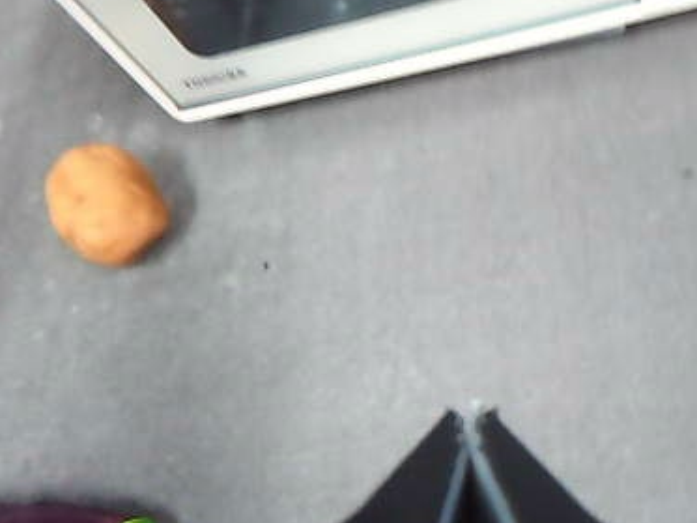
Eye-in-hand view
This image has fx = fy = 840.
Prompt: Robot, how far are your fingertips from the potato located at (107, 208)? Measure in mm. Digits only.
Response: 414

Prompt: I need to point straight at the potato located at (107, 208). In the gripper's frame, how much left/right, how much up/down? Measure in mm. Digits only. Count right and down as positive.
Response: [-211, 72]

